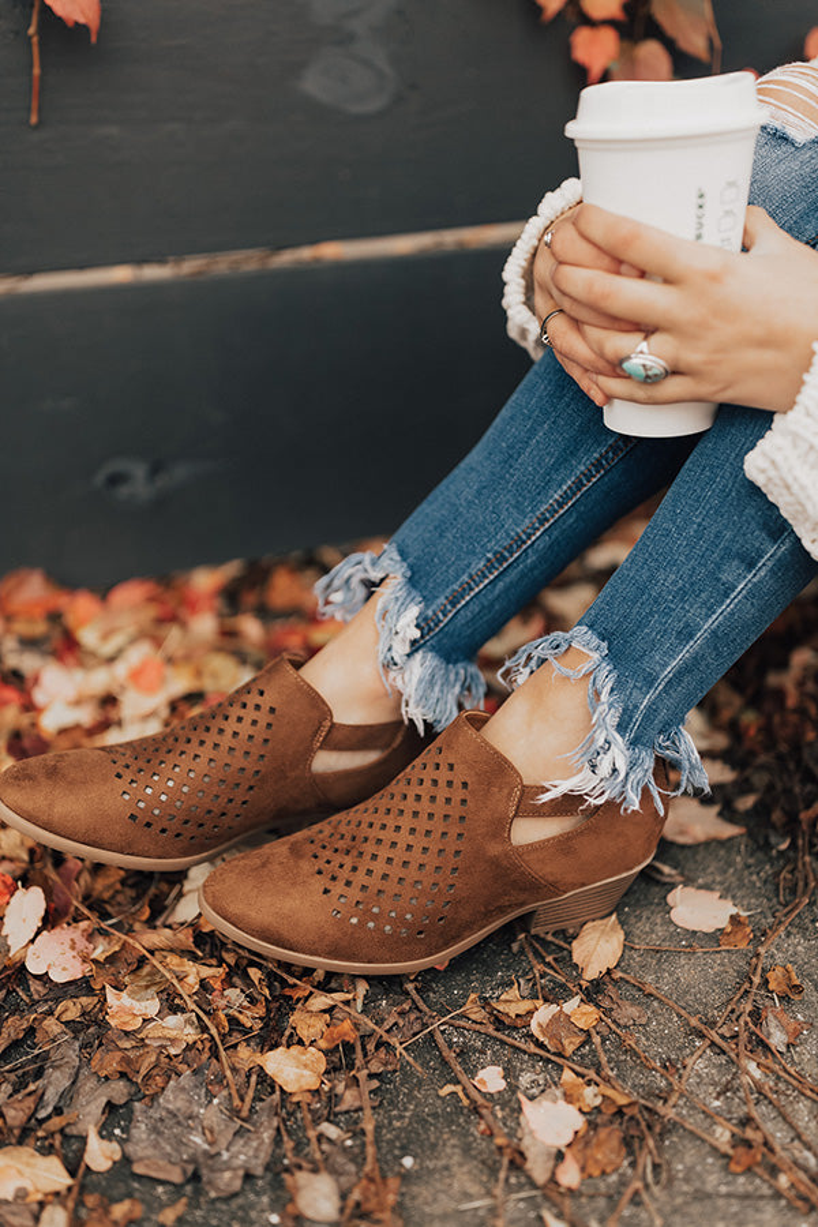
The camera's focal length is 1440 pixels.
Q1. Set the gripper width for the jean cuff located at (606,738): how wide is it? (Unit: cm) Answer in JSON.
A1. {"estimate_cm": 11.5}

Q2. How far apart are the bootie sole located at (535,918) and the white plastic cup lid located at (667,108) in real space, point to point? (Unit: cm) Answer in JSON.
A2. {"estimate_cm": 44.1}

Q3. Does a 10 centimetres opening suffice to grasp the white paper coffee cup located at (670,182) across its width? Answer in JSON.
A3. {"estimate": true}

